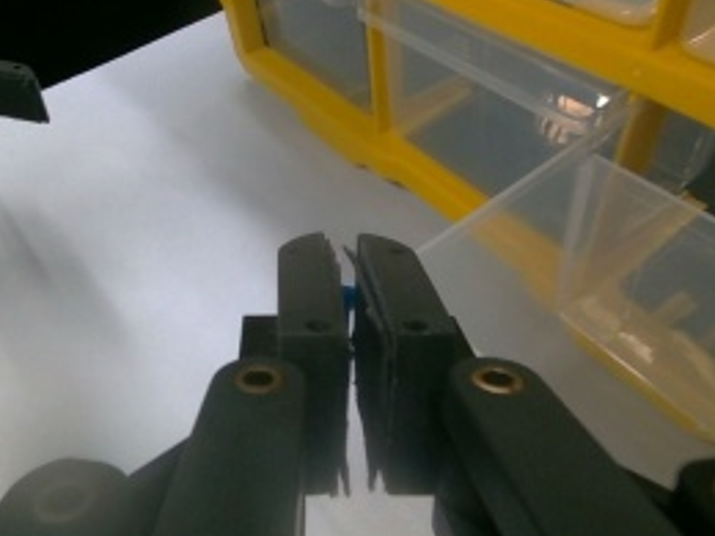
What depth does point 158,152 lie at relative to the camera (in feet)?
1.129

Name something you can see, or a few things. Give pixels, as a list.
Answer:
- blue pushpin [347,292]

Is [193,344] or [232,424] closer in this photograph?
[232,424]

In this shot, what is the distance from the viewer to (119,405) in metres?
0.240

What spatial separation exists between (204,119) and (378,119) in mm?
126

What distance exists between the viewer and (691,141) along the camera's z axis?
188 mm

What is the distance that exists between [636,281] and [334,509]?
12.4cm

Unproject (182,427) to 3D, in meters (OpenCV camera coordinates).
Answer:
(-0.070, 0.063, 0.233)

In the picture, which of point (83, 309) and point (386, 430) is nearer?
point (386, 430)

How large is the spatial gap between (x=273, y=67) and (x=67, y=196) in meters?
0.143

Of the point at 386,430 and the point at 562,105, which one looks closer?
the point at 386,430

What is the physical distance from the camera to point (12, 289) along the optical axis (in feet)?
0.929

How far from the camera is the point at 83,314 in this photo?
27.1 centimetres

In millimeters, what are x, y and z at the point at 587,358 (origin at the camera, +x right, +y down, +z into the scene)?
(86, 34, 241)

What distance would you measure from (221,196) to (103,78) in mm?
169

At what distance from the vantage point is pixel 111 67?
41.1 centimetres

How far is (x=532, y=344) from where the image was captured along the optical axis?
0.810 ft

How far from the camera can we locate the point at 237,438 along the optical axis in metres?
0.060
